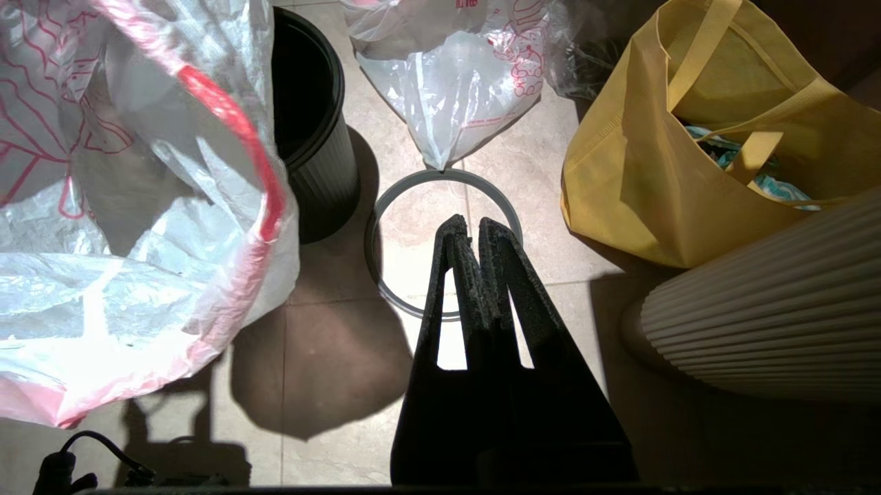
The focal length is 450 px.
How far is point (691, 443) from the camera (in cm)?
61.8
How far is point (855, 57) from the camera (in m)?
0.62
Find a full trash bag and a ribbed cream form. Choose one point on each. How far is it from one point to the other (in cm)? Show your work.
Full trash bag: pixel (447, 76), depth: about 73.9 cm
Ribbed cream form: pixel (771, 317), depth: about 38.4 cm
Difference in the image plane: about 44.6 cm
Depth difference = 73.9 - 38.4 = 35.5 cm
Distance = sqrt(difference in the image plane^2 + depth difference^2) = sqrt(44.6^2 + 35.5^2) = 57.0 cm
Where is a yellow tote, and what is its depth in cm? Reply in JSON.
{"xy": [688, 151], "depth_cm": 41.7}
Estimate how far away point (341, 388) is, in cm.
64.7
